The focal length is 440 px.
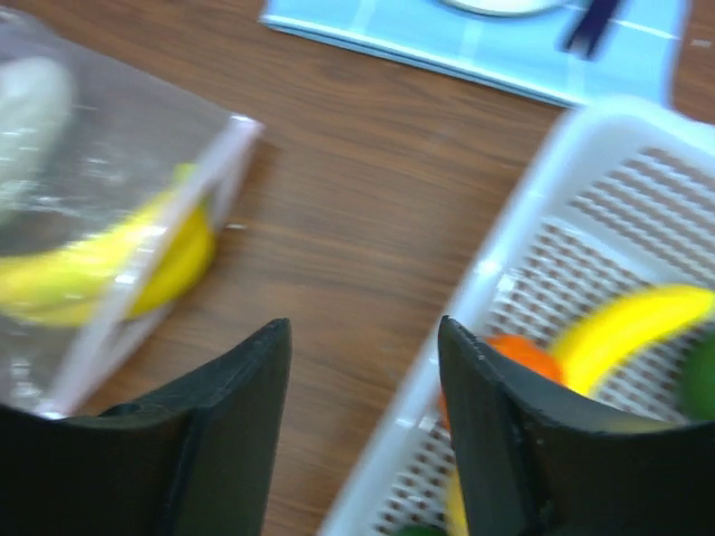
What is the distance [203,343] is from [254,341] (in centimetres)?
21.7

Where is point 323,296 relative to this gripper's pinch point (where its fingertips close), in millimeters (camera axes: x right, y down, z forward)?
(-30, -2, 171)

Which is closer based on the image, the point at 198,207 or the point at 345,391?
the point at 198,207

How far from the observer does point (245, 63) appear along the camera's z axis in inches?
12.95

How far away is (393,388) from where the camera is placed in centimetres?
31.7

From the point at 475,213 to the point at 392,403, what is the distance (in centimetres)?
15.1

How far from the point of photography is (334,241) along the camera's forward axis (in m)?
0.32

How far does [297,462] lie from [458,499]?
0.374ft

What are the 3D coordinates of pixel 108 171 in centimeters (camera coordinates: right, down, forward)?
(-19.1, -7.7, 32.3)

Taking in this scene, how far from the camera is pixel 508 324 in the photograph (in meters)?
0.32

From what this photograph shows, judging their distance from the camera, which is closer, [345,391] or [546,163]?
[546,163]

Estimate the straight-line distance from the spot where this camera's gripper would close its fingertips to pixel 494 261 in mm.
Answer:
96

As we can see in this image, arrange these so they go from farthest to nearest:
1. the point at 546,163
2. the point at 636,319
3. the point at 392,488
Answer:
the point at 392,488 → the point at 636,319 → the point at 546,163

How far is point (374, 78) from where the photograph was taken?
33.0cm

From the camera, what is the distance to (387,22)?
0.33 m

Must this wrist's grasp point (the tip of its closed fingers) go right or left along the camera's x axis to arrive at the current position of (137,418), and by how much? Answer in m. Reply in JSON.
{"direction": "left", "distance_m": 0.033}

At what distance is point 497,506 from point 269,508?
0.28 meters

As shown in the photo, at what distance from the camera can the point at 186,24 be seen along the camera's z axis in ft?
1.08

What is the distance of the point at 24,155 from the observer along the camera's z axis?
10.59 inches

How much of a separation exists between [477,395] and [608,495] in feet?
0.15

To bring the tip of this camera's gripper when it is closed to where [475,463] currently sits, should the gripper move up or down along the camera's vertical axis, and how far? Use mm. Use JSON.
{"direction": "down", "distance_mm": 25}

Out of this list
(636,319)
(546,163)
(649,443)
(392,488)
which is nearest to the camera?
(649,443)

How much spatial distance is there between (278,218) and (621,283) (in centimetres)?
25.6

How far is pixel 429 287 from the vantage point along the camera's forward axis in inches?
12.66

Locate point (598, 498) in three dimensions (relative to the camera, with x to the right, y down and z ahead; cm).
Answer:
(2.9, 2.8, 5.3)

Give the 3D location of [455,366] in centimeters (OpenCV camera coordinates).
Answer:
(2.4, 2.5, 11.9)
